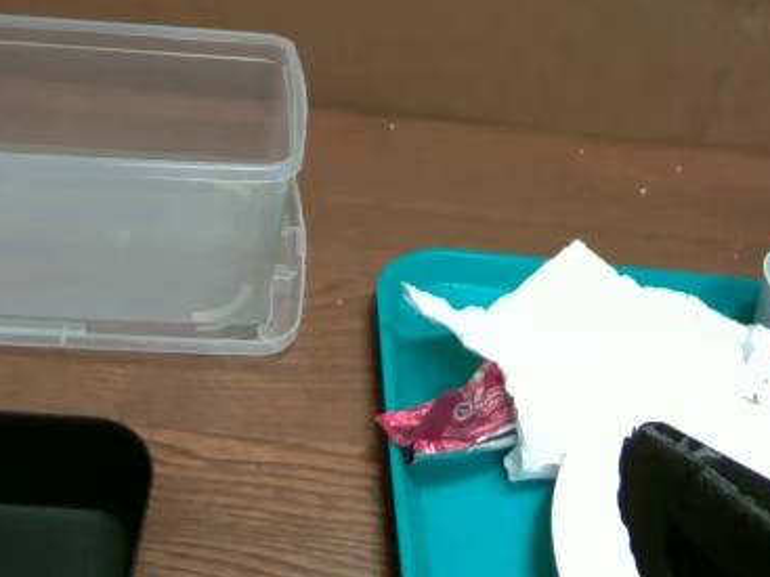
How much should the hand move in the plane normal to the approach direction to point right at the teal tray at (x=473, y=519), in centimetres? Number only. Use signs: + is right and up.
[6.8, -15.7]

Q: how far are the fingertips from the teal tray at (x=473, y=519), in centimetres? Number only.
20.7

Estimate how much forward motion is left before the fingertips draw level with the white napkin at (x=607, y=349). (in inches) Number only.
7.8

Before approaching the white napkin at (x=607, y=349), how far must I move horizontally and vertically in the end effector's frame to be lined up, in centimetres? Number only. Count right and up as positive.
[15.0, -13.7]

